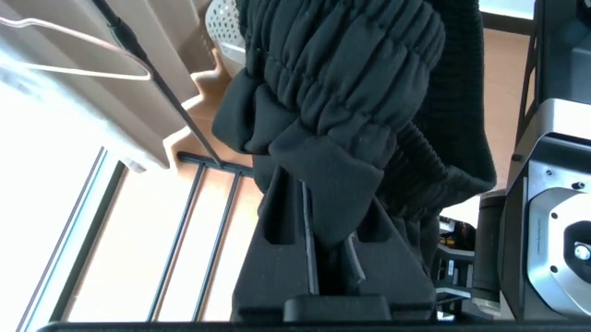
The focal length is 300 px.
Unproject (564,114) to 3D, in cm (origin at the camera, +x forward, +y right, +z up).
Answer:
(36.9, 33.8, 6.2)

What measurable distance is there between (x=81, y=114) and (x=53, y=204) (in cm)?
47.7

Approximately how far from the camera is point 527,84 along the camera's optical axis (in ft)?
1.398

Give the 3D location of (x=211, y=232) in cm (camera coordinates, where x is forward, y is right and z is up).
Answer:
(116.5, -30.6, -26.2)

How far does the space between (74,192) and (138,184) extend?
21.5cm

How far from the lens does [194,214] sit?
3.899 feet

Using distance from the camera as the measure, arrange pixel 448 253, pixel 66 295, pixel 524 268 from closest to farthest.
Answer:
pixel 524 268, pixel 448 253, pixel 66 295

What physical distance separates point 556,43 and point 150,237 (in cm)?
124.9

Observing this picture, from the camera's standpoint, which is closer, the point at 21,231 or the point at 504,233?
the point at 504,233

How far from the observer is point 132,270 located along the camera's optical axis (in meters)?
1.110

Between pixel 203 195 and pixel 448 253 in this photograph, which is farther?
pixel 203 195

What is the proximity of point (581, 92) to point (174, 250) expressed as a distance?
1.183 meters

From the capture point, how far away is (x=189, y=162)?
4.099 feet

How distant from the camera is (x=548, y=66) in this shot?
1.317 feet

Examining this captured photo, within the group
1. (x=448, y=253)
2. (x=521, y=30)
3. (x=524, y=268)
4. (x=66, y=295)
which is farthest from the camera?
(x=521, y=30)

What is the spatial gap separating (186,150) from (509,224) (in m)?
1.155

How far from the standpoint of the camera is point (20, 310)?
100.6 cm

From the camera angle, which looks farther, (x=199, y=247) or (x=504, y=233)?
(x=199, y=247)

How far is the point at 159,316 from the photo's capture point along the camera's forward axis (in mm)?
1065

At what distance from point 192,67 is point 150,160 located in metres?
0.458

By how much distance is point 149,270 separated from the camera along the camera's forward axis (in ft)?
3.648

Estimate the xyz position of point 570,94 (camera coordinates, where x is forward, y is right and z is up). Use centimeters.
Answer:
(38.3, 35.7, 9.0)

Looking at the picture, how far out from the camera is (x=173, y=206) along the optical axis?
3.904 ft
